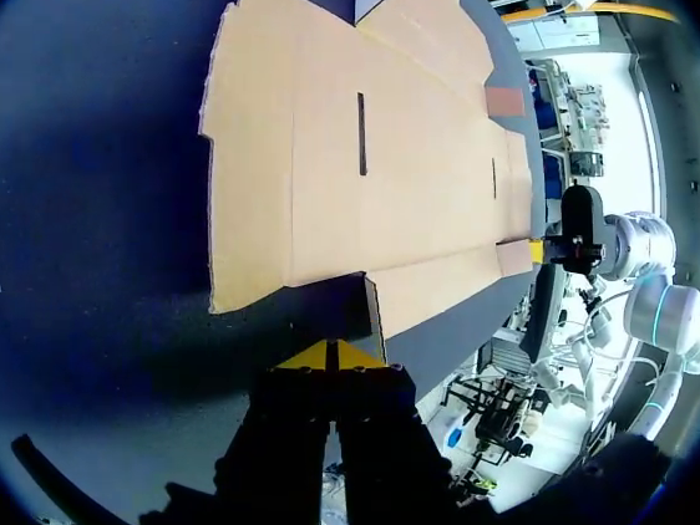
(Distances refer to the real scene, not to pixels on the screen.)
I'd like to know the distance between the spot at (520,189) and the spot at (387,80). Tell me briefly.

0.235 m or so.

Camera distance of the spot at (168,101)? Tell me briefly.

0.061 m.

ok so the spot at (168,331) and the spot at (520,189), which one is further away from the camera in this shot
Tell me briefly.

The spot at (520,189) is further away.

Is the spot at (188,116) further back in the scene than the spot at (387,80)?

No.

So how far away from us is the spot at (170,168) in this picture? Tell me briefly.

Looks like 0.067 m.

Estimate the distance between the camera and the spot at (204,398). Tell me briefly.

It's roughly 0.084 m from the lens.

